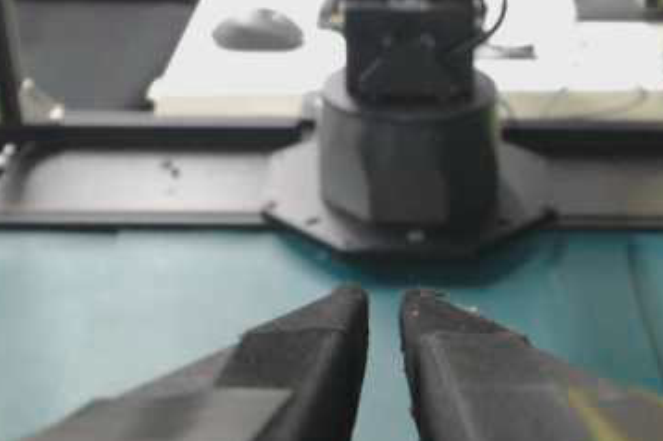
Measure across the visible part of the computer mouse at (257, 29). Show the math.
Real size ~ 9.0 cm
Opposite edges: (213, 29), (300, 29)
Size in the image = 300 - 213 = 87 px
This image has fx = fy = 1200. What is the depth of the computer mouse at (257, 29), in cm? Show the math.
Depth = focal length * real size / size in the image = 1200 * 9.0 / 87 = 124.1 cm
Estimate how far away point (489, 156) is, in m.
0.77
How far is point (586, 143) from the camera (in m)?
0.93
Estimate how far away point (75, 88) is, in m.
1.65
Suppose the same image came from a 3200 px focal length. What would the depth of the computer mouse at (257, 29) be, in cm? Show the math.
Depth = focal length * real size / size in the image = 3200 * 9.0 / 87 = 331.0 cm
